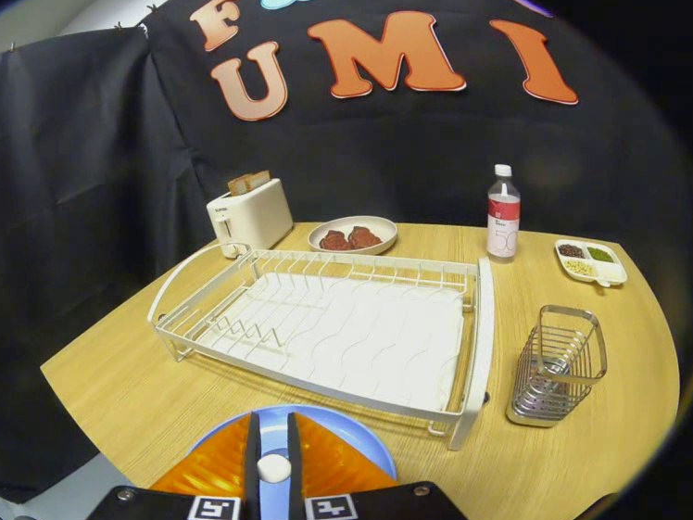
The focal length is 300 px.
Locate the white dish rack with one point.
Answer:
(473, 336)

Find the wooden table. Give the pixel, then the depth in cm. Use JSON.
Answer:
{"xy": [123, 392], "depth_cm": 30.3}

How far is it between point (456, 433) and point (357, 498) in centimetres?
17.2

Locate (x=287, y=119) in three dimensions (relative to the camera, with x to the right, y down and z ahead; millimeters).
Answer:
(-142, -473, 785)

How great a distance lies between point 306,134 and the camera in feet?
2.606

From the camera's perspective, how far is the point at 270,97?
76.0 cm

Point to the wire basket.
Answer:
[557,364]

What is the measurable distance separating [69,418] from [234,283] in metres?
0.970

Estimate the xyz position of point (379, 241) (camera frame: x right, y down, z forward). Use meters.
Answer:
(0.069, -0.044, 0.626)

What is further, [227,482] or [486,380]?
[486,380]

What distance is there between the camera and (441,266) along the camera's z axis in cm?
39.3

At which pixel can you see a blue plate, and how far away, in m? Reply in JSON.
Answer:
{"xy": [360, 441], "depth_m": 0.223}

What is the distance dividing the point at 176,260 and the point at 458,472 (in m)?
1.063

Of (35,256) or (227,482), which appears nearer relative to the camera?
(227,482)

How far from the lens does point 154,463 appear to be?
0.658ft

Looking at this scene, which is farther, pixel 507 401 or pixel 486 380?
pixel 507 401

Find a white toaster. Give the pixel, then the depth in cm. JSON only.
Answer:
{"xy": [251, 214], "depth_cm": 60.3}

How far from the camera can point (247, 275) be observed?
55.9cm

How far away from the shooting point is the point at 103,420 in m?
0.249

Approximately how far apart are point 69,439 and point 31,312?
624mm

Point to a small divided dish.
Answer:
(590, 260)

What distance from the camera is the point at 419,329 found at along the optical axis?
36.8 cm

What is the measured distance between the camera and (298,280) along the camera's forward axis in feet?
1.696
